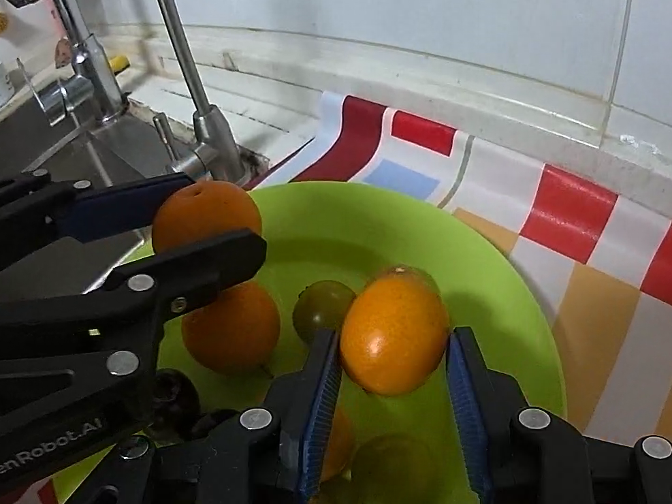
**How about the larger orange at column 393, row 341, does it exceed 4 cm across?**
Nope

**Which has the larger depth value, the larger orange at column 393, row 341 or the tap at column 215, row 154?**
The tap

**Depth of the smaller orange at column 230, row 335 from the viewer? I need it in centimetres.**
14.2 cm

